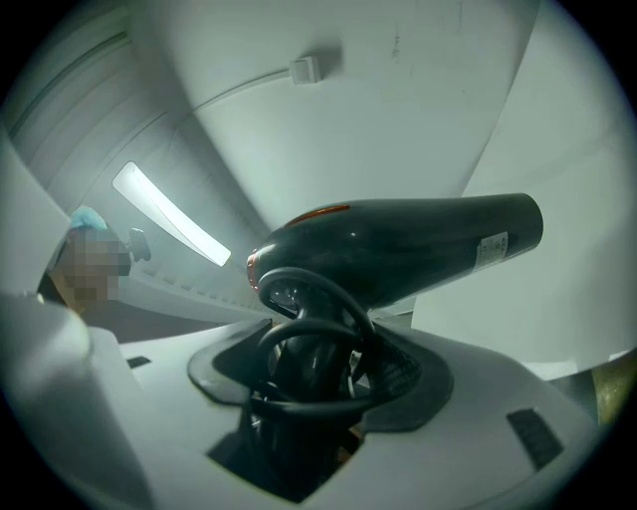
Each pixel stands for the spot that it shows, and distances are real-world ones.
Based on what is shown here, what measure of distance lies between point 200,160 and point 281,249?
1.640 m

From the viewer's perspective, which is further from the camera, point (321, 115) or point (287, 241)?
point (321, 115)

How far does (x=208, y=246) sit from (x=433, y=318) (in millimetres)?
1579

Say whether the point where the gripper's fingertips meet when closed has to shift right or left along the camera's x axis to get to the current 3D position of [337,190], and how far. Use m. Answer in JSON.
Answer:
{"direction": "right", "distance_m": 0.112}

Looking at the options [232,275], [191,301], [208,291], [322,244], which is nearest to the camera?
[322,244]

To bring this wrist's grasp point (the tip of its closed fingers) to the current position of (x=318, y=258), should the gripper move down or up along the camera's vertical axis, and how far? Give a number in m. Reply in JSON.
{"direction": "up", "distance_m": 0.048}

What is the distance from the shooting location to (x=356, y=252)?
0.096m

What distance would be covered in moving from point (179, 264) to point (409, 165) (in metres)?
2.000

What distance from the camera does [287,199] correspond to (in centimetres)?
107.8

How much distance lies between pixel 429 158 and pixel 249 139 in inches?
34.77

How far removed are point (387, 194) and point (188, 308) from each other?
6.678ft

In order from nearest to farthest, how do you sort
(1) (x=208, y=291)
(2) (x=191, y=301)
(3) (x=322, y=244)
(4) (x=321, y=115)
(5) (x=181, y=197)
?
(3) (x=322, y=244) → (4) (x=321, y=115) → (5) (x=181, y=197) → (2) (x=191, y=301) → (1) (x=208, y=291)

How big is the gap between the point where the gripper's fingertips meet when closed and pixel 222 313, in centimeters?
232.3

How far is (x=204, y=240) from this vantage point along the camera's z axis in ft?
3.652

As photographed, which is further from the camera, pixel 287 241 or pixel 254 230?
pixel 254 230

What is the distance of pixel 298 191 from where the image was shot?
0.931 meters

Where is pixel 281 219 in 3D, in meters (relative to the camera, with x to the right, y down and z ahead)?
(-0.364, -0.310, 1.437)

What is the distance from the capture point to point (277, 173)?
0.865m

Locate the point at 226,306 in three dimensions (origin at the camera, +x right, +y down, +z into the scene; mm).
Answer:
(-1329, 798, 1913)

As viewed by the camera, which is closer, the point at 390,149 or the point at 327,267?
the point at 327,267

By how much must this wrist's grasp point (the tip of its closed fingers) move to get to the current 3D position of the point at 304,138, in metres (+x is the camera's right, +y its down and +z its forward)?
(-0.055, -0.547, 0.465)

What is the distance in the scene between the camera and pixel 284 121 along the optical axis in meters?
0.520

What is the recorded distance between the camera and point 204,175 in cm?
116.6

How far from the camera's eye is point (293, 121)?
0.507m

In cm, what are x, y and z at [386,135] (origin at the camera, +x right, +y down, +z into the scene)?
(23.5, -39.7, 41.7)

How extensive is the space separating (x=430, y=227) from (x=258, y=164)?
41.48 inches

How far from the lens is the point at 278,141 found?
641 mm
